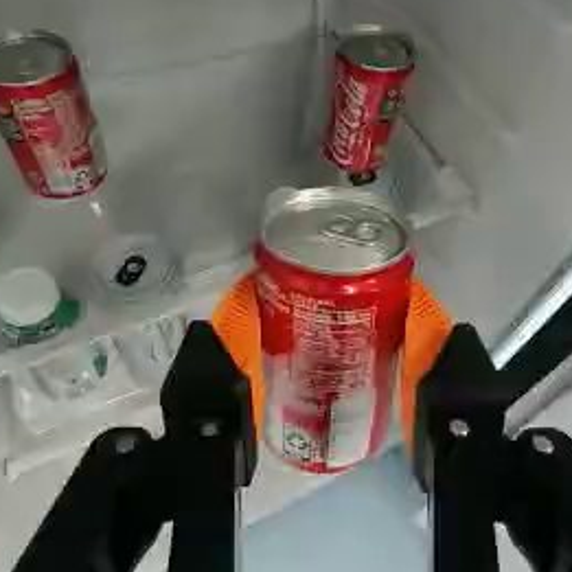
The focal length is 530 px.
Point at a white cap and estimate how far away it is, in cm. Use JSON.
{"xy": [23, 292], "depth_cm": 35.7}
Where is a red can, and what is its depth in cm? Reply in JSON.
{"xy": [373, 64], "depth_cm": 35.8}
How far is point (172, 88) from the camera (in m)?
0.529
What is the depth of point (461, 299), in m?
0.489
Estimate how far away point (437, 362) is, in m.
0.154
